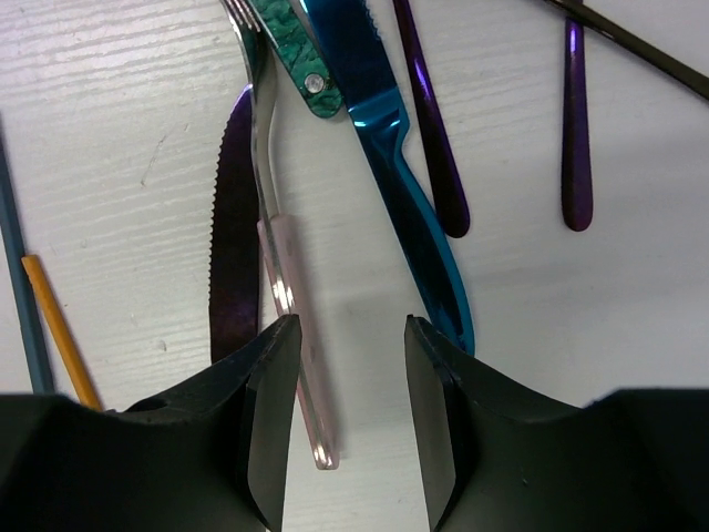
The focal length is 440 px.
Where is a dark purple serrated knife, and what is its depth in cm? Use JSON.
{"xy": [577, 191], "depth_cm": 16.2}
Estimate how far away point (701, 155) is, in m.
0.16
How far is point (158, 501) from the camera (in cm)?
5.6
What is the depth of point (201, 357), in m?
0.18
